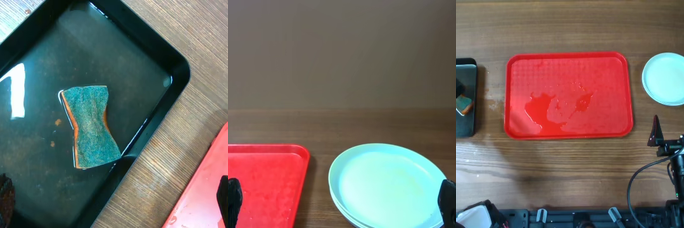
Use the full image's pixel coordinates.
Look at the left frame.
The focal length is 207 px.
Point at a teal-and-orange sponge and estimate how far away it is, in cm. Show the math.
Position in the image: (92, 127)
Edge pixels: (81, 87), (99, 165)
Apparent size = √((99 - 81)² + (165 - 87)²) = 80 px
Actual size ≈ 8.8 cm
Distance from the camera = focal length × actual size / apparent size = 207 × 8.8 / 80 = 22.8 cm
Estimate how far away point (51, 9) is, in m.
0.244
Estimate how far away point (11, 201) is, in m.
0.094
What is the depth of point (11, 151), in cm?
22.9
